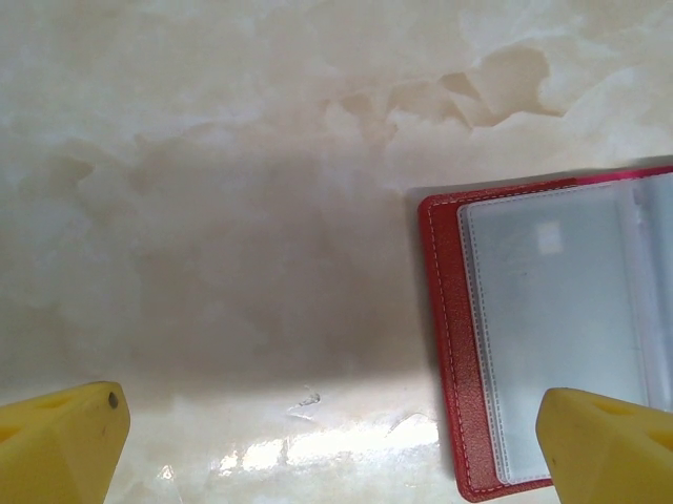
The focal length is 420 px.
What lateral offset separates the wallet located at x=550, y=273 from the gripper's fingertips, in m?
0.078 m right
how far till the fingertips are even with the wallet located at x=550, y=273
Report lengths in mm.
61 mm
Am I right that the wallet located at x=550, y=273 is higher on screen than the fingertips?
yes
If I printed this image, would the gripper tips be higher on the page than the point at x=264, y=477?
yes
